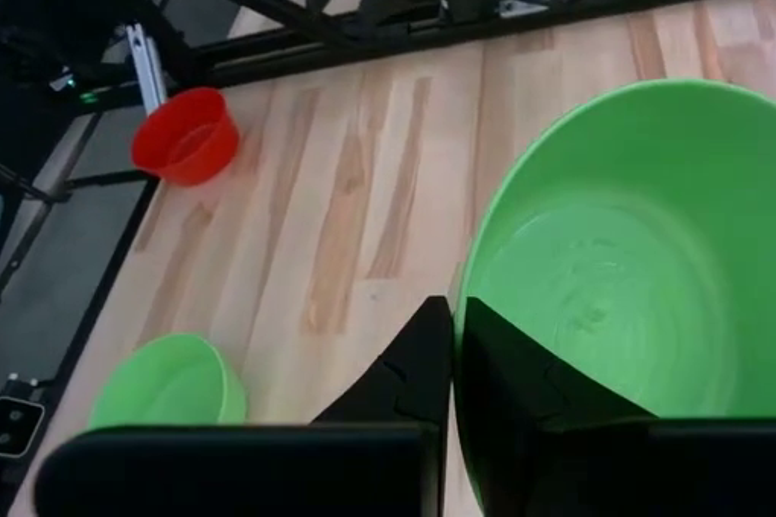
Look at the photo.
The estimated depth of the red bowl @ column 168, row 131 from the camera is 57.1 cm.
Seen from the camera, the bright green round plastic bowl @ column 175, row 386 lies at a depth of 41.1 cm.
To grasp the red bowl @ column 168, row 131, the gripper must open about 11.5 cm.
